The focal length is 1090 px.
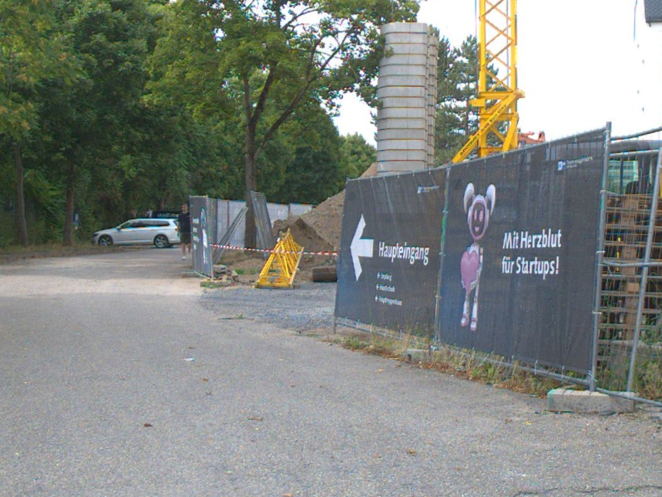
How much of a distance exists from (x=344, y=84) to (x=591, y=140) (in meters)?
24.7

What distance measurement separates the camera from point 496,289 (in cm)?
988

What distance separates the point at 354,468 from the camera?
6.50 metres

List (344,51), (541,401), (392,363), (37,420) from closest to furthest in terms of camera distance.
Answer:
(37,420), (541,401), (392,363), (344,51)

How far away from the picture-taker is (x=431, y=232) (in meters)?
11.8

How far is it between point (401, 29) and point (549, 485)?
25.1 metres

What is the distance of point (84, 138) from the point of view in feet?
141

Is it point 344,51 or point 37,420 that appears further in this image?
point 344,51

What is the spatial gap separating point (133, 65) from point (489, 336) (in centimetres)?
3311

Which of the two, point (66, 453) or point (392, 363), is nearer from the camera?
point (66, 453)

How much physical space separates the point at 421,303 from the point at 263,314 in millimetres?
7304

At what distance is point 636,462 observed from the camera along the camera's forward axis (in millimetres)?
6419

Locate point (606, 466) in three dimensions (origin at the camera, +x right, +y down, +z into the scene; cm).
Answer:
(161, 122, 632)

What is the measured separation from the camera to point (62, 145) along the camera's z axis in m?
44.3

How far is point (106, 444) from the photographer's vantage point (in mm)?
7340

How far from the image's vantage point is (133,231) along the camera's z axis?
55.2 meters

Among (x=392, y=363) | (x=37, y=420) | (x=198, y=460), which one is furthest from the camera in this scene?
(x=392, y=363)

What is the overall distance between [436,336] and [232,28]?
74.5 feet

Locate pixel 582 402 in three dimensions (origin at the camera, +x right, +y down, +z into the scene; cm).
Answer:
(182, 106, 779)

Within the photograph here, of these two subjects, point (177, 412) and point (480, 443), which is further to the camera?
point (177, 412)

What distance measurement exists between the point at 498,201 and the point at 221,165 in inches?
2743

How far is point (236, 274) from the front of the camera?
2617cm

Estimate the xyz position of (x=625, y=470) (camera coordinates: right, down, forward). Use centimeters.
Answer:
(170, 123, 623)
